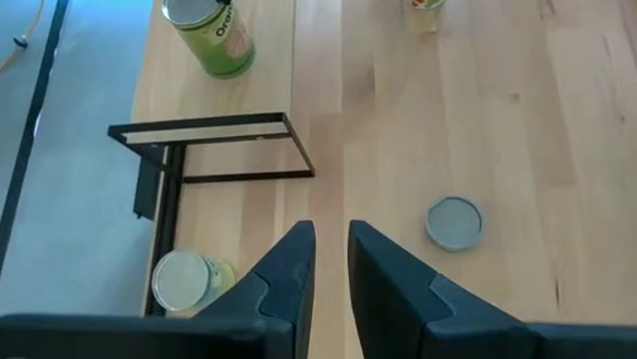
Judging by eye, the point at (587,0) is 0.58 m from the camera.
The z-distance from the camera to the point at (105,159) is 1.64 m.
The vector from the point at (113,59) to the point at (111,76) has a length of 0.09 m.
The range from the camera to the point at (132,68) is 1.77 m.
The point at (306,250) lies at roughly 0.09 m from the camera.
The distance between the lens and the point at (113,59) is 1.80 m.
The point at (111,76) sits 1.78 m from the camera.
The point at (443,40) sits 0.60 m from the camera.
